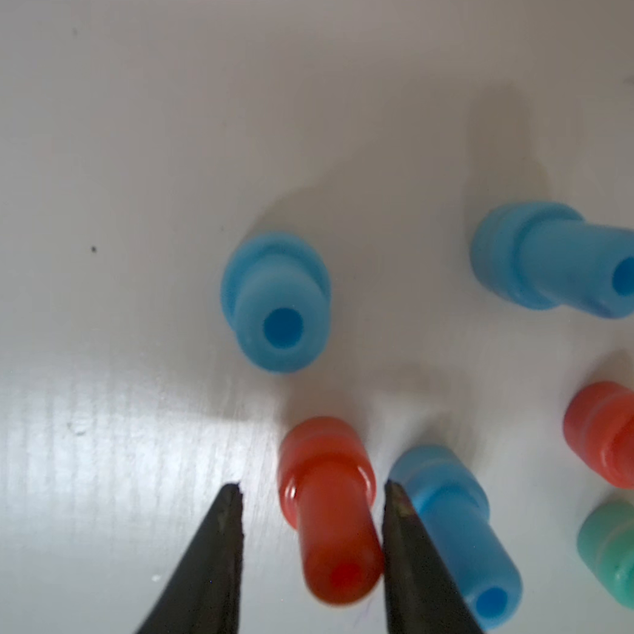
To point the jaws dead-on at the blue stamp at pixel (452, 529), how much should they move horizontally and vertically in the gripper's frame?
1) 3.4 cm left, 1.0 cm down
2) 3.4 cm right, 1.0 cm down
2
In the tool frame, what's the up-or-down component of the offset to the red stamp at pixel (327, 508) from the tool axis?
0.5 cm up
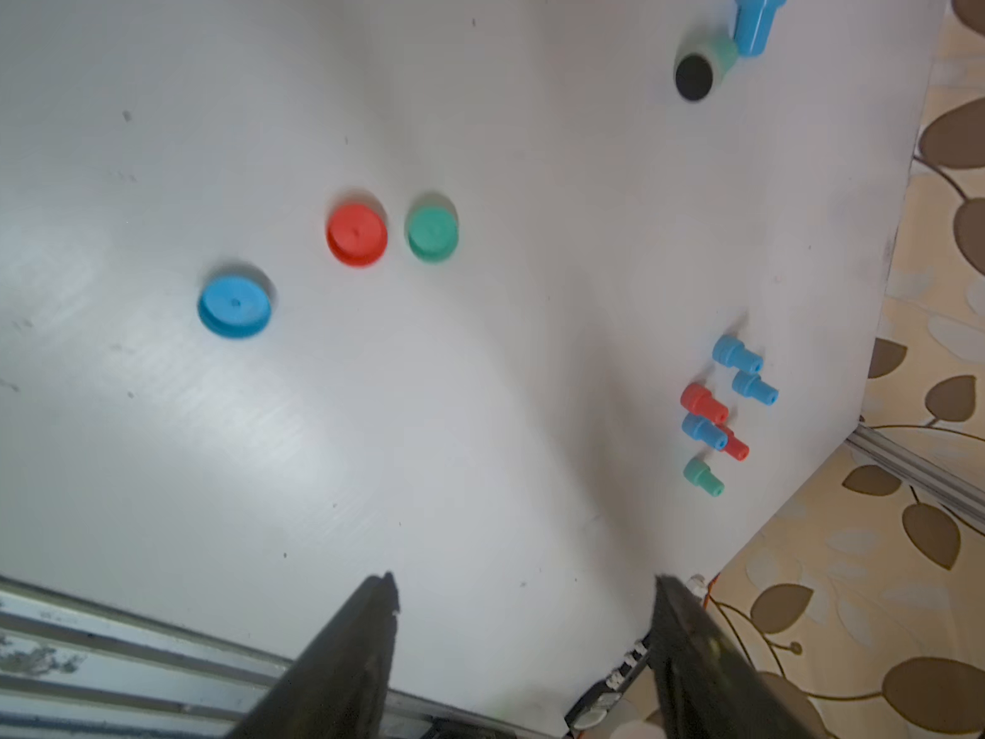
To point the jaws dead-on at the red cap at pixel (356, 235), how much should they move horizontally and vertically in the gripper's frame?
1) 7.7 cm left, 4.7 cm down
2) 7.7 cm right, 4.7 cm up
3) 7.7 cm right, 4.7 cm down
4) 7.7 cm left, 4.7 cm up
4
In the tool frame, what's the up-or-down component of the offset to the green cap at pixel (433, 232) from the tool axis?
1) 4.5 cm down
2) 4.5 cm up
2
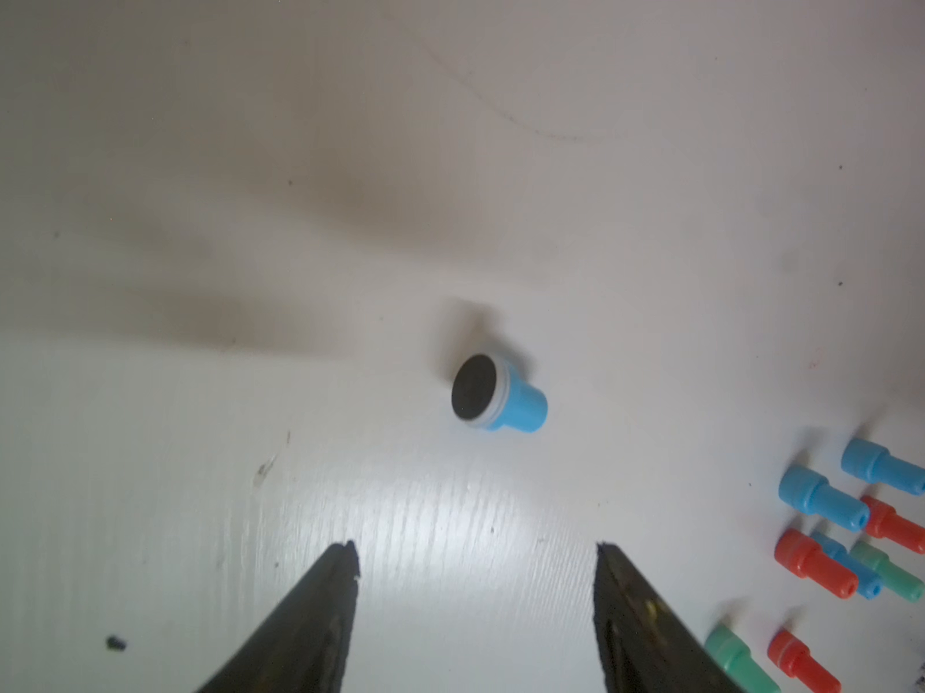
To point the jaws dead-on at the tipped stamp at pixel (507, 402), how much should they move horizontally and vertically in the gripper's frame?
1.1 cm right, 1.2 cm up
